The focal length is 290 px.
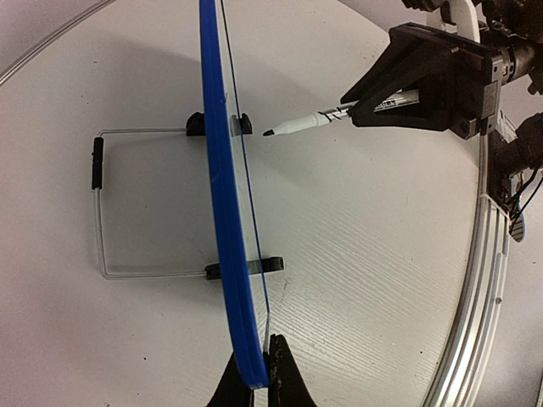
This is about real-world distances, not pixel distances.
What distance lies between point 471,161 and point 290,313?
0.437 m

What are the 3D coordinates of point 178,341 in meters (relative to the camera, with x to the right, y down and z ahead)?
(-0.078, 0.131, 0.234)

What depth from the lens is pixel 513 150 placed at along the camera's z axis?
0.403 metres

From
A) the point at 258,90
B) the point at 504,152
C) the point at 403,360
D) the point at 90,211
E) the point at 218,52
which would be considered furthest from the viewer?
the point at 504,152

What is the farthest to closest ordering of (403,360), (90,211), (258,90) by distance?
(258,90) > (403,360) > (90,211)

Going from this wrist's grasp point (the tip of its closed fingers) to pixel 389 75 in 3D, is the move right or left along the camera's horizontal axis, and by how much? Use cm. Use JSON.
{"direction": "right", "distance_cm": 8.2}

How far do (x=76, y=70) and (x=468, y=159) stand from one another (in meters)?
0.648

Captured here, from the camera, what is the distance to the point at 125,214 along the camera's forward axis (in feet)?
0.859

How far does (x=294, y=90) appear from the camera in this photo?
37.3cm

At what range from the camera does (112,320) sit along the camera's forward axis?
22.4 centimetres

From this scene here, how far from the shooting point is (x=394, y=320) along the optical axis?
294mm

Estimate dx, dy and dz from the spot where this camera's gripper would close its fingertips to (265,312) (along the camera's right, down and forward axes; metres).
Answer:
(0.001, 0.058, 0.170)

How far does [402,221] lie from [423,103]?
0.200 m

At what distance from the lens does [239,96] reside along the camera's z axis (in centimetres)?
34.5

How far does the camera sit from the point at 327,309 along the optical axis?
11.01 inches

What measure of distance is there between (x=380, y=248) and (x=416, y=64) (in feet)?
0.737

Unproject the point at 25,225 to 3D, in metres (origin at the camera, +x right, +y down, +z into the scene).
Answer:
(-0.246, 0.028, 0.226)

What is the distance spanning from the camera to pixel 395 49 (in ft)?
0.580

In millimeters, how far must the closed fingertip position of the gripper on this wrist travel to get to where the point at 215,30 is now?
105

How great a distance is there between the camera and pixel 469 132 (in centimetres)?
16.5

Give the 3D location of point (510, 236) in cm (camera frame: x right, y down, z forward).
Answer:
(45.0, 6.9, 39.2)

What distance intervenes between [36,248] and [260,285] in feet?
0.761

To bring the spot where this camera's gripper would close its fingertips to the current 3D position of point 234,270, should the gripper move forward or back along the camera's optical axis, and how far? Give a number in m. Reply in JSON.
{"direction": "back", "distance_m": 0.038}

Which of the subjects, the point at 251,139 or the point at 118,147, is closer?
the point at 118,147

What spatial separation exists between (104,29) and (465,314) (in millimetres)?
665

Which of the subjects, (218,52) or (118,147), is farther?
(118,147)

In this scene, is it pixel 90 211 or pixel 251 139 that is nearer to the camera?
pixel 90 211
